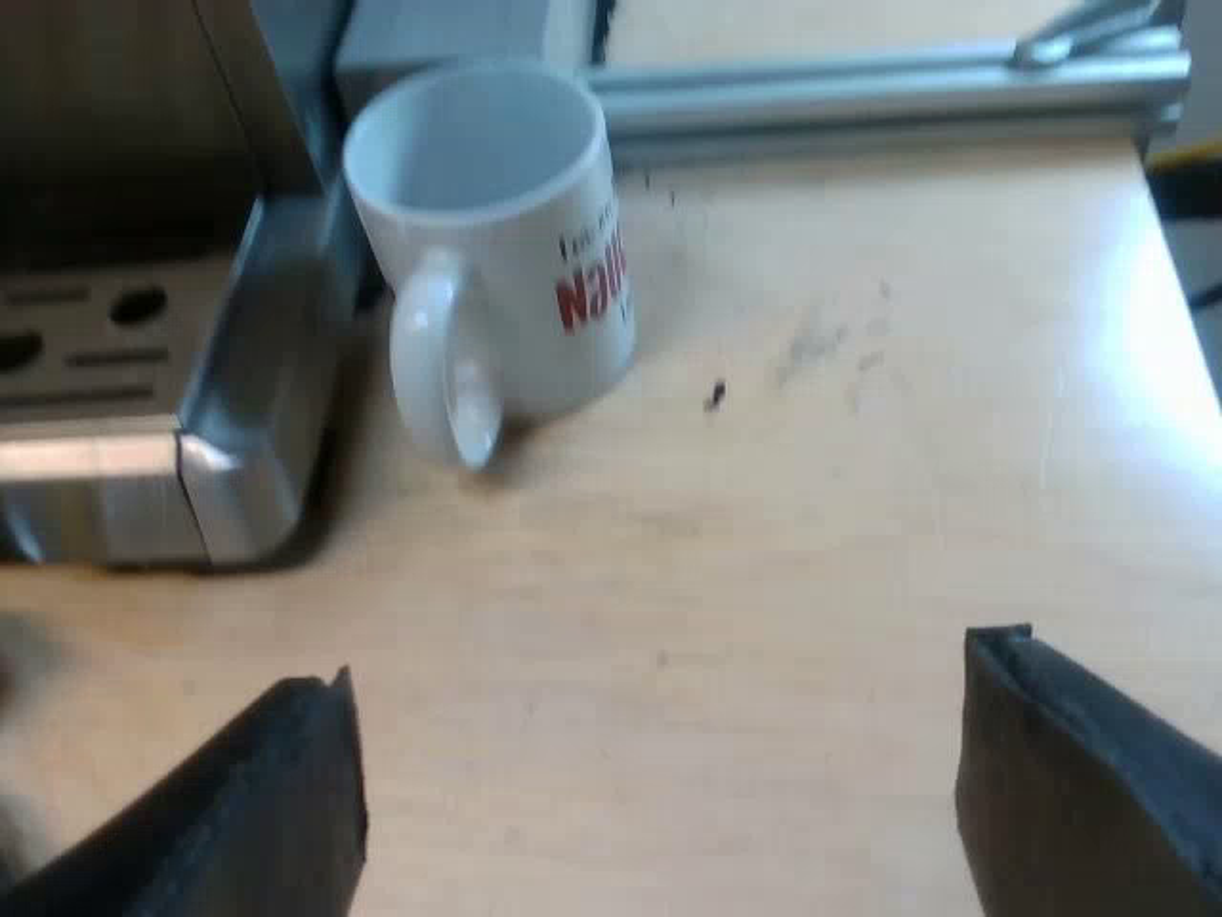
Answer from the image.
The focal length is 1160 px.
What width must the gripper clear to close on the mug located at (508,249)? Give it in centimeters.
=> 7.4cm
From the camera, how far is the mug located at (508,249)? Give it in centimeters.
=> 34.3cm
